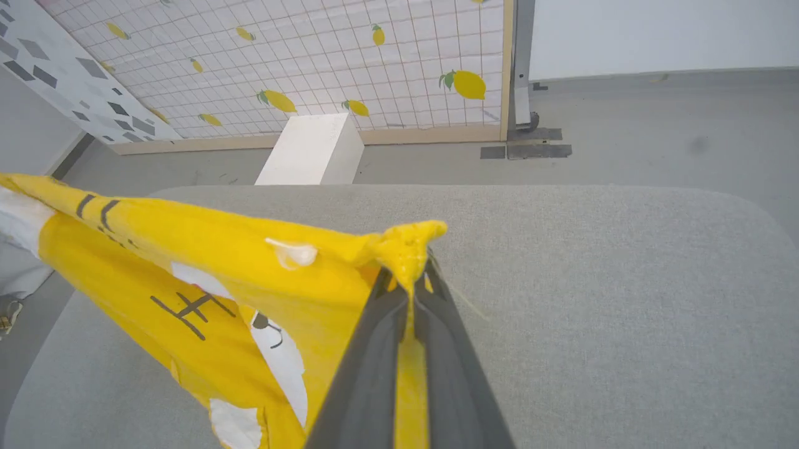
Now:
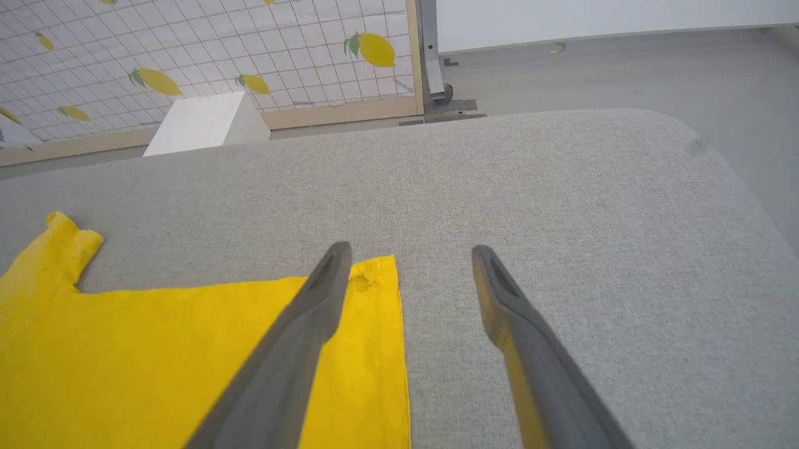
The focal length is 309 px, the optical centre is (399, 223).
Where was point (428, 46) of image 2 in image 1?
[519, 77]
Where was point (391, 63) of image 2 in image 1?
[481, 96]
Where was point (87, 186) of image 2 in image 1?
[243, 210]
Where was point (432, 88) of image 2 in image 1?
[518, 119]
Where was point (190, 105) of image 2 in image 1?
[302, 122]
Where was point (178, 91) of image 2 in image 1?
[294, 109]
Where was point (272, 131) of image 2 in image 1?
[366, 146]
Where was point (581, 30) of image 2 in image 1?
[689, 63]
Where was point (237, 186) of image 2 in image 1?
[355, 230]
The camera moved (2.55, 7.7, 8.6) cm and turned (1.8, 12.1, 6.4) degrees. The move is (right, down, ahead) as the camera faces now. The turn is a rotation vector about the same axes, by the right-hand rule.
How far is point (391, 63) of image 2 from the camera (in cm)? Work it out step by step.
Match in image 1: (481, 96)
Lens distortion: small
Without the rotation = (481, 96) rotated by (-1.8, -12.1, -6.4) degrees = (400, 106)
Parallax in y = 106 - 63 = 43 px
Pixels from centre = 106 - 223 = -117 px
Depth = (focal length × move down - pixels from centre × move ahead) / parallax = (309 × 7.7 - (-117) × 8.6) / 43 = (2379.3 - (-1006.2)) / 43 = 3385.5 / 43 = 78.7 cm
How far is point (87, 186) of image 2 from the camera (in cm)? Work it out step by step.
Match in image 1: (243, 210)
Lens distortion: too large to triangulate
Depth by eye ≈ 38.3 cm
